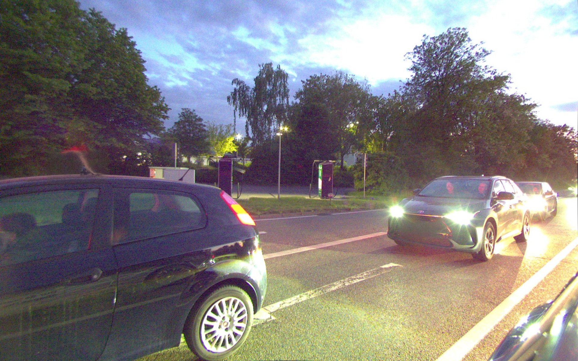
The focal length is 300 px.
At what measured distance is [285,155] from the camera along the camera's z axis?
116 ft

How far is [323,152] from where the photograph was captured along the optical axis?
37.6 metres

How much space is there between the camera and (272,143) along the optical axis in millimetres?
33735

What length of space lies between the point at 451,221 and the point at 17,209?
5.93m

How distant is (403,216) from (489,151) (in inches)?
1495

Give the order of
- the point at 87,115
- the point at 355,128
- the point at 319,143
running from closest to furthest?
1. the point at 87,115
2. the point at 319,143
3. the point at 355,128

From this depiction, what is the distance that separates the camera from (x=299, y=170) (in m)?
35.9

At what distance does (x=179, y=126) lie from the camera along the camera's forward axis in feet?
149

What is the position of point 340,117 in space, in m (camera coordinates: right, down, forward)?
(8.42, -8.61, 45.08)

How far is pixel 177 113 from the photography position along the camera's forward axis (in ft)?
152

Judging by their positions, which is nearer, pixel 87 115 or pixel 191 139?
pixel 87 115

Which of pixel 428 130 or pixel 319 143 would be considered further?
pixel 319 143

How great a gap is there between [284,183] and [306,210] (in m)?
22.6

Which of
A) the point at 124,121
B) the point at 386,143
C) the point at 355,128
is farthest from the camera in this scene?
the point at 386,143

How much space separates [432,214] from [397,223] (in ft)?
2.55

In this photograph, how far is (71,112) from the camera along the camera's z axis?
2076cm

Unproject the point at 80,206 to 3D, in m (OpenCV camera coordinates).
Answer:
(-1.47, 0.20, 2.14)

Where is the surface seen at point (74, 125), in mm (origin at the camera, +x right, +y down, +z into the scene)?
(-11976, -2806, 17026)

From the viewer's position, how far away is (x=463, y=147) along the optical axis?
31072 mm

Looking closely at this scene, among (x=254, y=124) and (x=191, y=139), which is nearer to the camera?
(x=254, y=124)

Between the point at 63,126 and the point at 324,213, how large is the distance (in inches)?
603

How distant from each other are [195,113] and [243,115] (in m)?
13.3

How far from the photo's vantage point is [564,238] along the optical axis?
761 cm
